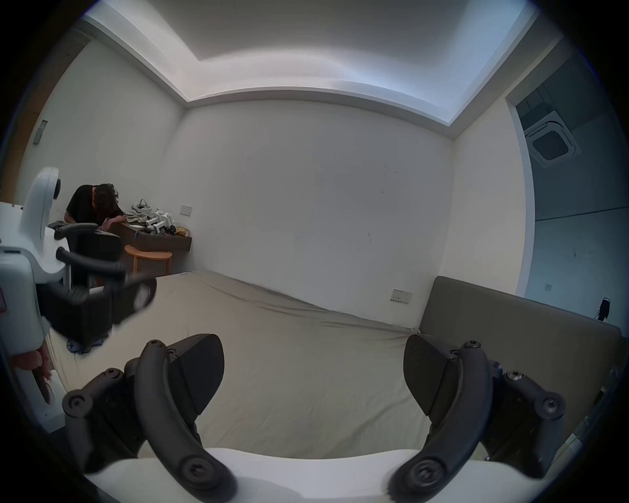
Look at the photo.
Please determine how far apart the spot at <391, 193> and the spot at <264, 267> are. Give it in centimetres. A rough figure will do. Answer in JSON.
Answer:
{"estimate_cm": 123}
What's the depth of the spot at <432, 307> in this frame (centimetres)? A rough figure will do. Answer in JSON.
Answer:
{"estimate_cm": 124}
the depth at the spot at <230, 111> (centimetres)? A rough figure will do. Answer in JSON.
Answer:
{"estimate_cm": 156}
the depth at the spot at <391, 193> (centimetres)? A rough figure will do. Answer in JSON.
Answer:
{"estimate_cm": 141}
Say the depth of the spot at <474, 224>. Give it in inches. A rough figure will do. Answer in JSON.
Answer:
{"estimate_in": 39}
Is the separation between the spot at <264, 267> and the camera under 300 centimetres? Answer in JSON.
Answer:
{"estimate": true}
